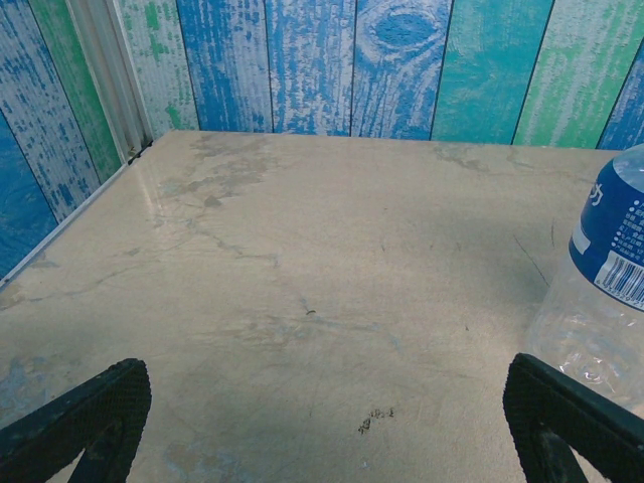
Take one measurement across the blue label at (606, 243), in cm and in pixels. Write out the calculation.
Physical span ≈ 5.5 cm
Edges: (606, 165), (606, 292)
Span in the image = 292 − 165 = 127 px
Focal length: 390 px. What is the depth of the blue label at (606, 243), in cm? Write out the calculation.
Depth = focal length × physical span ÷ span in the image = 390 × 5.5 ÷ 127 = 16.9 cm
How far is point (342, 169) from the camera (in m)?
0.397
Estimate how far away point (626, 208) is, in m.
0.151
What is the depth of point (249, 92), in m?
0.460
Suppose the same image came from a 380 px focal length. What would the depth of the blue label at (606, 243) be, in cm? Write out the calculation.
Depth = focal length × physical span ÷ span in the image = 380 × 5.5 ÷ 127 = 16.5 cm
